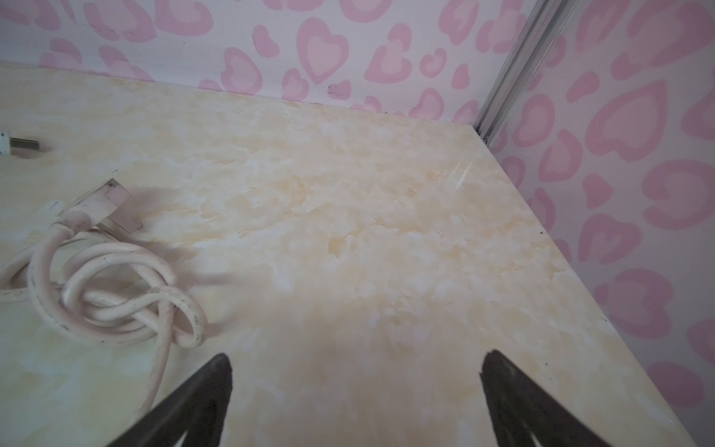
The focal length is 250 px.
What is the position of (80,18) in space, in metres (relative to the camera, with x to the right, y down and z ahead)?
(-0.342, -0.240, 0.311)

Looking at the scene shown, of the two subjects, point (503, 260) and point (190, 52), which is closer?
point (503, 260)

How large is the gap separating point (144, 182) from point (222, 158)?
0.229 ft

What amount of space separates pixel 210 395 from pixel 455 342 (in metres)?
0.162

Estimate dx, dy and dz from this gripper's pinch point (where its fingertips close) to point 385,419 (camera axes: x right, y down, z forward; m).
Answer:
(0.019, 0.058, 0.054)

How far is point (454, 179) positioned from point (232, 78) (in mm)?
348

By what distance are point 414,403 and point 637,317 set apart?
26.4cm

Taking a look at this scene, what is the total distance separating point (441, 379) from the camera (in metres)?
0.167

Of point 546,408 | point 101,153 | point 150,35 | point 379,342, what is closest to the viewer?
point 546,408

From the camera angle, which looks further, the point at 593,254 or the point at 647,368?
the point at 593,254

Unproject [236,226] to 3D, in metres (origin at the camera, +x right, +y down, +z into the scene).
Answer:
(-0.101, 0.002, 0.214)

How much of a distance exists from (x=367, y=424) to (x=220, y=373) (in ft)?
0.326

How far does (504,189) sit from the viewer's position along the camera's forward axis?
0.321m

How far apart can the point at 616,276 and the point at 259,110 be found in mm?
458

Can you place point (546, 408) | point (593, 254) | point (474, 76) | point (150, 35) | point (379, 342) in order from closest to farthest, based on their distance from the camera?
point (546, 408), point (379, 342), point (593, 254), point (150, 35), point (474, 76)

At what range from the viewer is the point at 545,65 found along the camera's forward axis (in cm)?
36.1

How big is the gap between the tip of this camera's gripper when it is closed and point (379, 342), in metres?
0.087

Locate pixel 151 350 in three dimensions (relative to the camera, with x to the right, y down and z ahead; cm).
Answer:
(-12.2, 7.0, 14.9)

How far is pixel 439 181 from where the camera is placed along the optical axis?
0.307 m

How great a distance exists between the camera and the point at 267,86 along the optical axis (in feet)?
1.267

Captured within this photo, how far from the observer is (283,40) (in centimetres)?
34.7

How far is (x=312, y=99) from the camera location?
406mm

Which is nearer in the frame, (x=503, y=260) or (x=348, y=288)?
(x=348, y=288)

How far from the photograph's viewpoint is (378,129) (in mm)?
362

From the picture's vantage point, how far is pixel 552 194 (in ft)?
1.134

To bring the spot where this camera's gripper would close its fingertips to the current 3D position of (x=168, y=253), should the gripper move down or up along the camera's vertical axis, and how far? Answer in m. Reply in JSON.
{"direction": "up", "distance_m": 0.030}

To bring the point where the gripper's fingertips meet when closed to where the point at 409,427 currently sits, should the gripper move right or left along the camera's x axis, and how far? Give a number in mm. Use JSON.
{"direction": "right", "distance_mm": 33}
